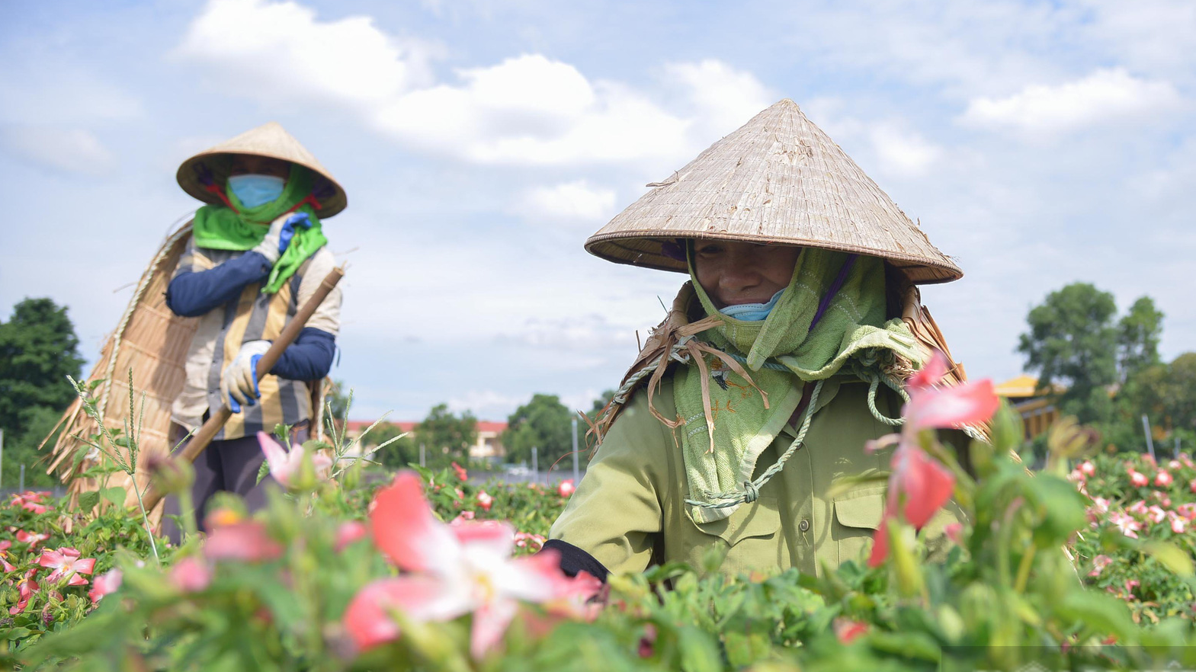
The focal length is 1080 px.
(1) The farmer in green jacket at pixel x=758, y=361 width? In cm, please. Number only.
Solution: 45
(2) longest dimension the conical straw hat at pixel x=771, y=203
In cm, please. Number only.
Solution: 43
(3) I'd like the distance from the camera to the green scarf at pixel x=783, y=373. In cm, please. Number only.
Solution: 125
